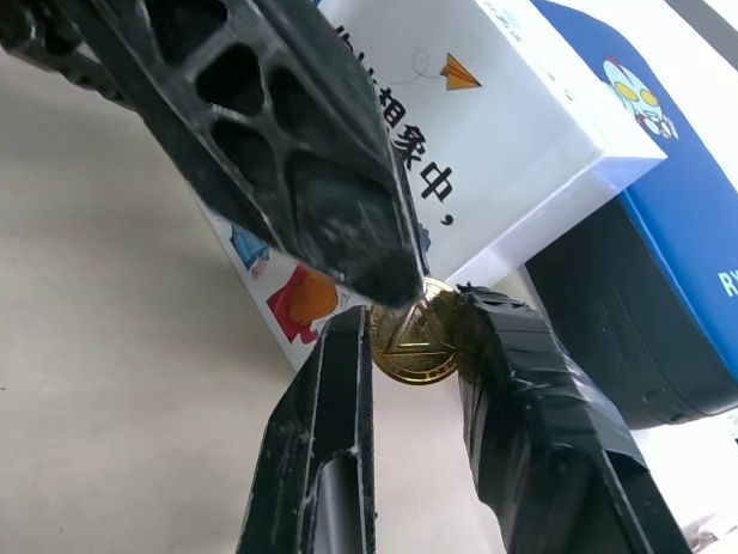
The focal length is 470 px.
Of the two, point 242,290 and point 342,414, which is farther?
point 242,290

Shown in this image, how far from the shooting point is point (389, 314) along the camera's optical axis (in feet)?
0.33

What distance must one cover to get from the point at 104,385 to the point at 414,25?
0.14 metres

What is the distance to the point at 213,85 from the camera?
2.44 inches

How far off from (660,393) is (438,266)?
0.735ft

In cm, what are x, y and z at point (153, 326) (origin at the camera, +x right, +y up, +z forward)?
(-7.6, -1.7, 16.6)

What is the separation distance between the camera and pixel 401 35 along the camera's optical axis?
0.458 ft

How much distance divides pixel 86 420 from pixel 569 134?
157 millimetres

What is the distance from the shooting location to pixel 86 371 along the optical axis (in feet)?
0.47

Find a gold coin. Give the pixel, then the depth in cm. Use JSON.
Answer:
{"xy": [416, 336], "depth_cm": 9.9}

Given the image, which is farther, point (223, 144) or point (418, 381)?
point (418, 381)

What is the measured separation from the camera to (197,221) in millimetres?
207

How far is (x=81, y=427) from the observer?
0.14m

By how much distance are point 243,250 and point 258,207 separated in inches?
5.30

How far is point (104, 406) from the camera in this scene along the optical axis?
0.469ft

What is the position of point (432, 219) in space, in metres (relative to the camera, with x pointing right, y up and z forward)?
(0.019, 0.017, 0.143)

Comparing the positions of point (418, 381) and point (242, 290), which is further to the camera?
point (242, 290)

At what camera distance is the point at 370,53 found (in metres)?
0.15
